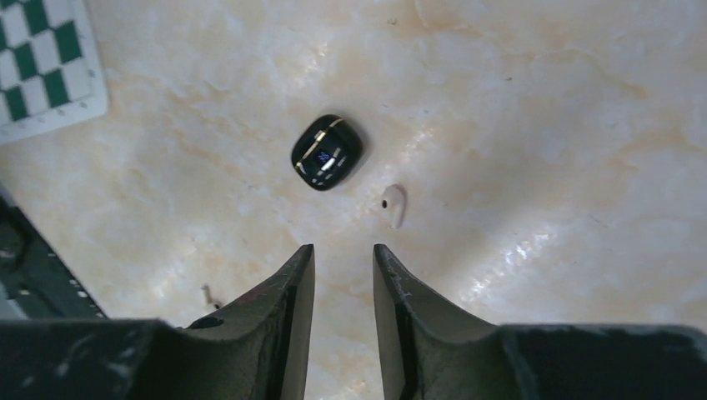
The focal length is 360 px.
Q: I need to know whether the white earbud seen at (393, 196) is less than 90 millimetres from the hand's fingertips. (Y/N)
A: N
